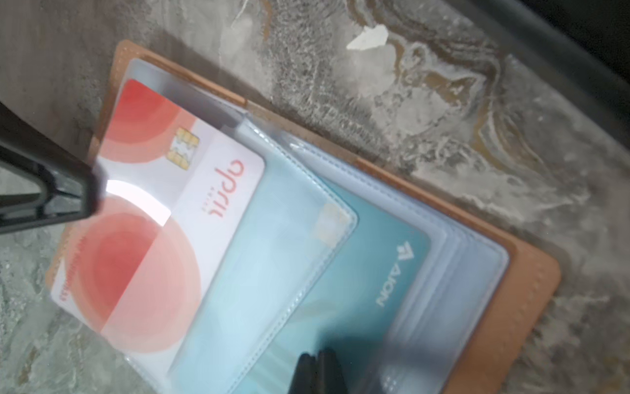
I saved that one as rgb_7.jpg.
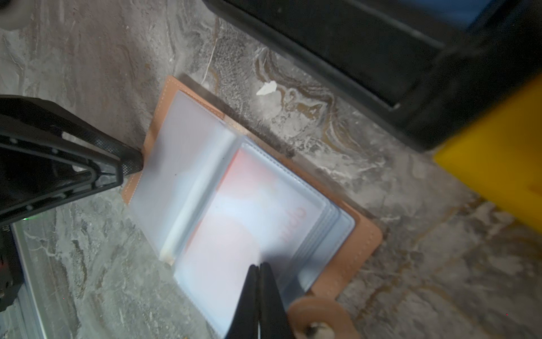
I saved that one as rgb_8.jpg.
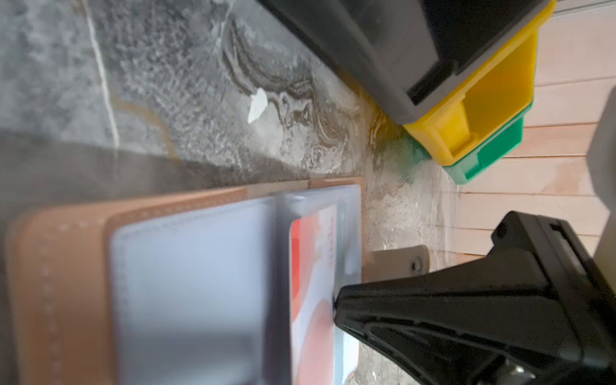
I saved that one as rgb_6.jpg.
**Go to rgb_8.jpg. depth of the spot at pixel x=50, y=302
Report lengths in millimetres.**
213 millimeters.

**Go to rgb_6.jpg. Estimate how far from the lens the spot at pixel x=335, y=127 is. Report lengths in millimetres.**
161 millimeters.

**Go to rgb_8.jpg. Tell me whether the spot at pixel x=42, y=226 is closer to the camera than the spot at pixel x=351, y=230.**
No.

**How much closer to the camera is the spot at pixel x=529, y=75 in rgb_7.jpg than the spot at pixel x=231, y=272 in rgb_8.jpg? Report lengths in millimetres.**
21 millimeters.

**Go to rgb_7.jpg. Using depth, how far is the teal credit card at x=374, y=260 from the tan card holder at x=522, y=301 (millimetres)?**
38 millimeters.

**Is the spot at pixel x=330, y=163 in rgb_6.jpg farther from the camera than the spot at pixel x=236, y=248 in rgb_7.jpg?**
Yes.

